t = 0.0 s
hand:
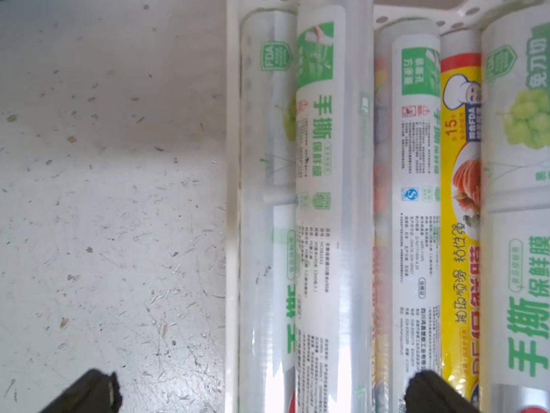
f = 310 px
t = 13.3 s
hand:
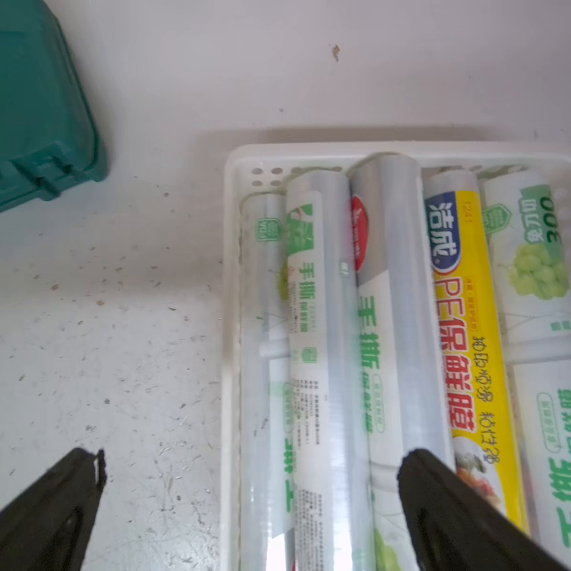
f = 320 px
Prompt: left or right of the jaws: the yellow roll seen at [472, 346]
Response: right

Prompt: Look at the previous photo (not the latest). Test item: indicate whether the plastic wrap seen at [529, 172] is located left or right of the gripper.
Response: right

